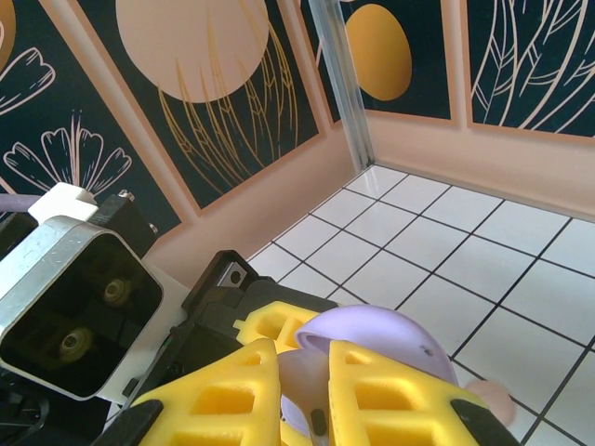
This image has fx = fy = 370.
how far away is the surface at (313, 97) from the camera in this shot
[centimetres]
76.8cm.
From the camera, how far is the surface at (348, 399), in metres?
0.064m.
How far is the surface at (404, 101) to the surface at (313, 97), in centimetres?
18.6cm.
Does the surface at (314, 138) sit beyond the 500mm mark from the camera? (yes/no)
Yes.
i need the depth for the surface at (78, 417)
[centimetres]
21.3cm.
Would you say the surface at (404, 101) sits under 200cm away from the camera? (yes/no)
Yes.
